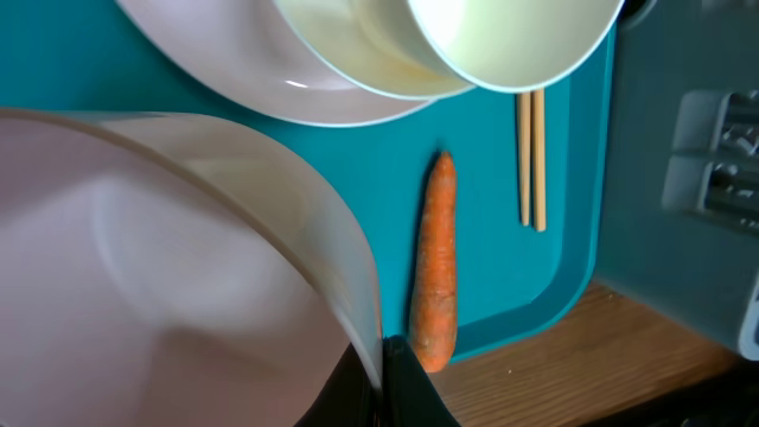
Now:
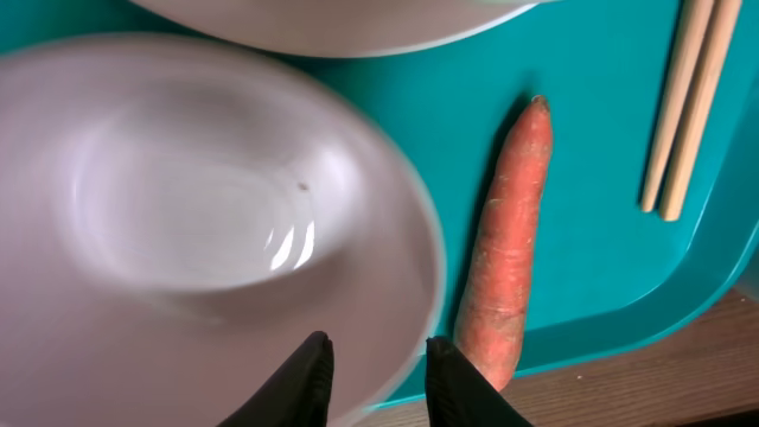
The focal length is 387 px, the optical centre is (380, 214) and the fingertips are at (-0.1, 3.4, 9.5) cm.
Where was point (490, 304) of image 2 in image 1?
[431, 289]
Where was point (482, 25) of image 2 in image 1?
[402, 112]
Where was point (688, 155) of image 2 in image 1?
[541, 186]
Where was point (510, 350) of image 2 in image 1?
[448, 323]
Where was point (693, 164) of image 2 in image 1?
[545, 191]
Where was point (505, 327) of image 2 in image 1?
[443, 305]
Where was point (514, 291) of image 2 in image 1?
[445, 277]
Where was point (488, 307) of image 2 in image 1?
[430, 291]
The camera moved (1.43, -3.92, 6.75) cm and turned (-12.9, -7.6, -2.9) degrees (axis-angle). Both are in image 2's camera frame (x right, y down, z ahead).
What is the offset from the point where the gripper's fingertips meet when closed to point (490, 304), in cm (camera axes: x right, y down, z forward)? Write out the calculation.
Same point in image 1: (431, 289)
Lens distortion: small
Without the rotation = (431, 289) rotated by (12.9, 7.6, 2.9) degrees = (481, 205)
Disparity in y = 205 - 304 = -99 px
Pixels from centre = 205 - 214 = -9 px
Depth = (focal length * move down - pixels from centre * move ahead) / disparity = (387 * (-3.92) - (-9) * 6.75) / (-99) = (-1517.04 - (-60.75)) / (-99) = -1456.29 / (-99) = 14.7 cm
Right of the camera = (x - centre x) * depth / focal length = (490 - 380) * 14.7 / 387 = 4.2 cm
Down from the camera = (y - centre y) * depth / focal length = (304 - 214) * 14.7 / 387 = 3.4 cm
Offset = (right, down, depth) - fingertips = (4.2, 3.4, 14.7) - (-0.1, 3.4, 9.5) = (4.3, 0.0, 5.2) cm
If I closed now, would that point be between the fingertips? no
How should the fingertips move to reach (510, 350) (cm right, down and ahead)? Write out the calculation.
Same point in image 1: (448, 323)
Lens distortion: small
Without the rotation = (448, 323) rotated by (12.9, 7.6, 2.9) degrees = (496, 240)
Disparity in y = 240 - 350 = -110 px
Pixels from centre = 240 - 214 = 26 px
Depth = (focal length * move down - pixels from centre * move ahead) / disparity = (387 * (-3.92) - 26 * 6.75) / (-110) = (-1517.04 - 175.5) / (-110) = -1692.54 / (-110) = 15.4 cm
Right of the camera = (x - centre x) * depth / focal length = (510 - 380) * 15.4 / 387 = 5.2 cm
Down from the camera = (y - centre y) * depth / focal length = (350 - 214) * 15.4 / 387 = 5.4 cm
Offset = (right, down, depth) - fingertips = (5.2, 5.4, 15.4) - (-0.1, 3.4, 9.5) = (5.3, 2.0, 5.9) cm
If I closed now, would that point be between the fingertips? no
